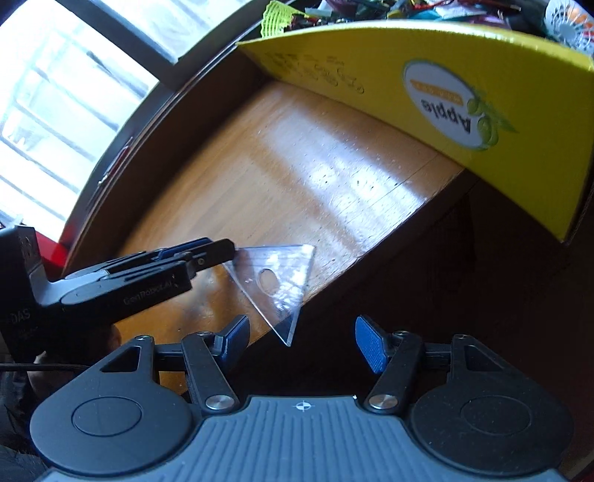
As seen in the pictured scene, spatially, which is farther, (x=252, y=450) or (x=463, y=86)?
(x=463, y=86)

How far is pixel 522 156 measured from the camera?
0.272 ft

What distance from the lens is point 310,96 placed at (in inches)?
11.67

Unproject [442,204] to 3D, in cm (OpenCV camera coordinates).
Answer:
(8.6, -3.2, 15.5)

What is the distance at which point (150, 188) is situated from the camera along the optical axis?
1.594 ft

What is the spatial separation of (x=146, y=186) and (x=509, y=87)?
574mm

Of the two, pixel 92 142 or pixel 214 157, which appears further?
pixel 92 142

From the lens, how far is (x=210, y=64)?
0.38 meters

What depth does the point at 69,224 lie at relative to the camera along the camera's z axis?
1.895 ft

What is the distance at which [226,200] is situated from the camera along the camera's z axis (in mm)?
299

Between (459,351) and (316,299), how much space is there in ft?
0.36

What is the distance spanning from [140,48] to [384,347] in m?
0.63

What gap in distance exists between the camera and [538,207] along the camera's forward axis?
3.76 inches

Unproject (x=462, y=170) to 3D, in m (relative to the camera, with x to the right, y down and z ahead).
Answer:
(0.097, -0.052, 0.143)

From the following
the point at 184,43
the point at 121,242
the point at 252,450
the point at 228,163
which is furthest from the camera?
the point at 121,242

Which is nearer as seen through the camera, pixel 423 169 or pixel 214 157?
pixel 423 169

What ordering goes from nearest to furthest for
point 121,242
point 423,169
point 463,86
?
point 463,86 < point 423,169 < point 121,242

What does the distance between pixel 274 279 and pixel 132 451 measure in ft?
0.55

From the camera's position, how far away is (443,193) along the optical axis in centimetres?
15.1

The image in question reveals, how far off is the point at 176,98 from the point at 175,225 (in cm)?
24.8

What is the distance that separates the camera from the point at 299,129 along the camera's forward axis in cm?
27.4

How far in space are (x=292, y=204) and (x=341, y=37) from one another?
0.14 metres

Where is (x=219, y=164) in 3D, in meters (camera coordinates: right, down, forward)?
(-0.115, -0.127, 0.357)
